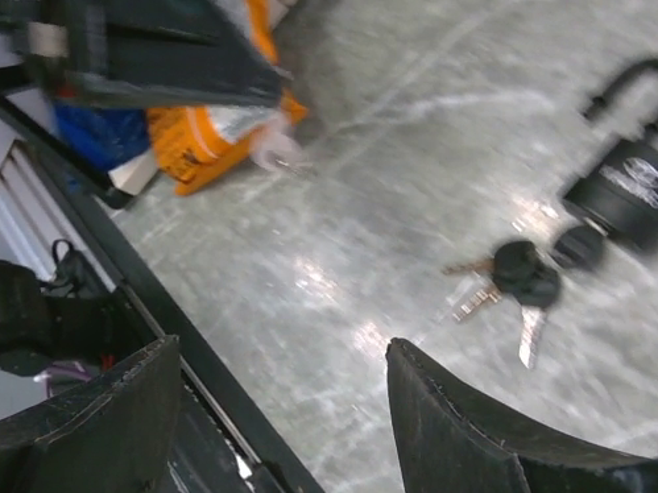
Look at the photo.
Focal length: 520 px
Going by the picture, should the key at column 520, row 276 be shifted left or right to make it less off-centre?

left

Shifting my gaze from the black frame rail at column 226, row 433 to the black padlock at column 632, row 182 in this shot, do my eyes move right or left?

right

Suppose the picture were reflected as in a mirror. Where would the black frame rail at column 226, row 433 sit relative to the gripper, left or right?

right

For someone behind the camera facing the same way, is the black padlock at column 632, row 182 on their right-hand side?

yes

